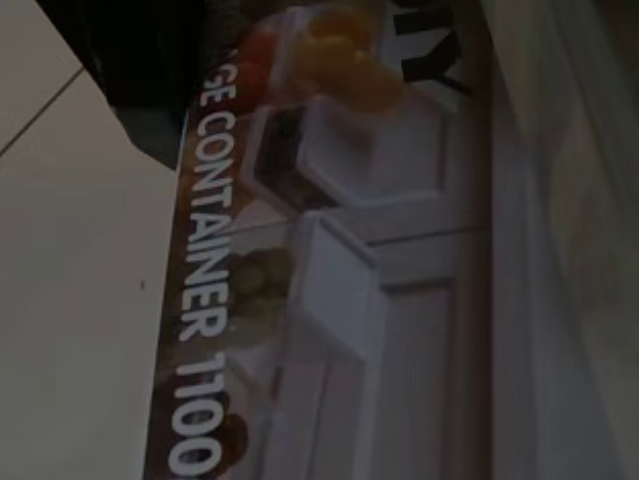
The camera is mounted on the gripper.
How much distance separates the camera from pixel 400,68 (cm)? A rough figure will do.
9 cm

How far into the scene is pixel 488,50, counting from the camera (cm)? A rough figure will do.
9 cm

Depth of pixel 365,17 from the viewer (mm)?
96 mm

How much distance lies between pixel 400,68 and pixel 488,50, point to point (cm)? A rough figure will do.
1 cm

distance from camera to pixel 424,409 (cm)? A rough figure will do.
8 cm

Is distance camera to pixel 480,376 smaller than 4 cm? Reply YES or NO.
NO

